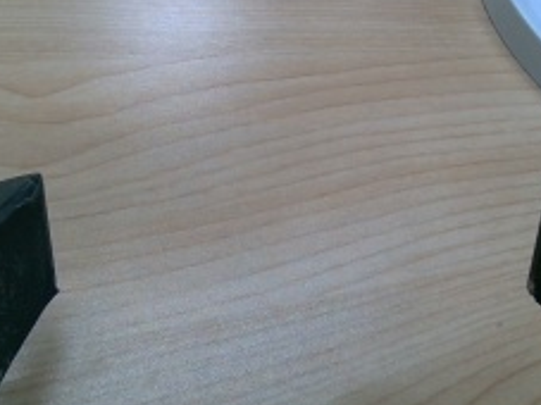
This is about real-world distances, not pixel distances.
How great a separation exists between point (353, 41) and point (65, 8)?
0.331 ft

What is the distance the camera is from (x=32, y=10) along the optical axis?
157 millimetres

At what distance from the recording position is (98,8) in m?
0.166

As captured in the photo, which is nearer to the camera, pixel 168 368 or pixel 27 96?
pixel 168 368

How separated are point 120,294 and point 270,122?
7.0 cm

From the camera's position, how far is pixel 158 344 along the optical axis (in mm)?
109

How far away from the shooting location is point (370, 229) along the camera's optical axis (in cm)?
14.1

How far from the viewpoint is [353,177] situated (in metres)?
0.151

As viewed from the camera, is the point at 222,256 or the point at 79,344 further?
the point at 222,256

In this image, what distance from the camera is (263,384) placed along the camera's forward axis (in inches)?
4.33

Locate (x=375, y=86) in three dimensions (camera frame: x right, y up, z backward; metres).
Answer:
(0.035, 0.039, -0.178)

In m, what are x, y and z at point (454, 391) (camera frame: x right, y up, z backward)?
(0.041, -0.043, -0.121)

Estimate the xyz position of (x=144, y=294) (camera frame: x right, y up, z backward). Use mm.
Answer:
(-28, -20, -114)

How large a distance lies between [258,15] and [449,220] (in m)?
0.097

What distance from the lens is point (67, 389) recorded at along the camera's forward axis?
3.90 inches

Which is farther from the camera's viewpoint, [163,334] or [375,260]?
[375,260]

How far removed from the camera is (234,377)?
10.9 centimetres

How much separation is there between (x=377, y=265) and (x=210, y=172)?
50 mm

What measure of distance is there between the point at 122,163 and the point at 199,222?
0.085ft

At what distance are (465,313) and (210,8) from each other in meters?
0.128

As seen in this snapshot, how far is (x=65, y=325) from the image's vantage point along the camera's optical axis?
0.348 ft

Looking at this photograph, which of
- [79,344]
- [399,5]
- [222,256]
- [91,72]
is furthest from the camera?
[399,5]

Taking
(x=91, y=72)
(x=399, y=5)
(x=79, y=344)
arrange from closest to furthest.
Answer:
(x=79, y=344) → (x=91, y=72) → (x=399, y=5)
